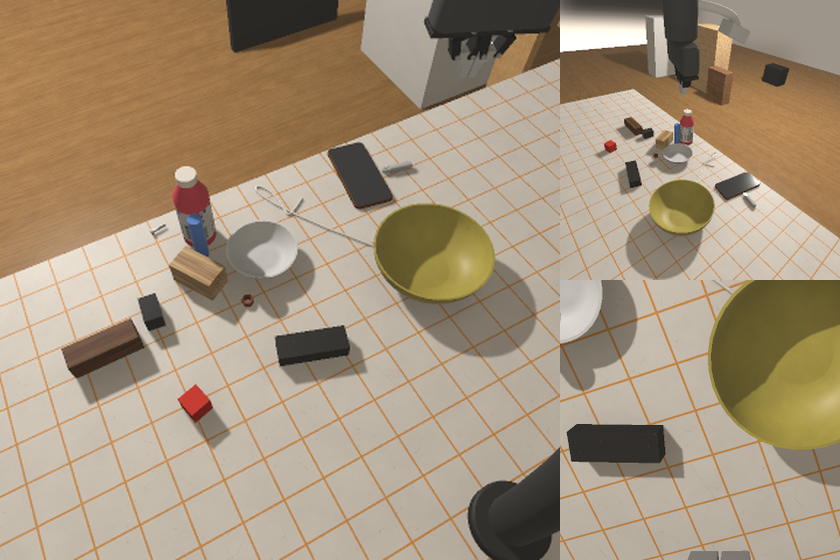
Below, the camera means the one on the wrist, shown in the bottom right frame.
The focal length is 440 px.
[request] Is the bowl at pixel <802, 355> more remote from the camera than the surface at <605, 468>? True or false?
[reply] False.
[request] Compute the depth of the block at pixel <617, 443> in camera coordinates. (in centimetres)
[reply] 49.2 cm.
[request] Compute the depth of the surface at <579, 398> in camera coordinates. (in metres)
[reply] 0.509 m.
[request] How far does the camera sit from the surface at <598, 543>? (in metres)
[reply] 0.572 m.
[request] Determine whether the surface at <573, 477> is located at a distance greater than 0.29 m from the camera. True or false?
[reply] True.
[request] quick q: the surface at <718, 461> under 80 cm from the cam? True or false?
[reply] True.
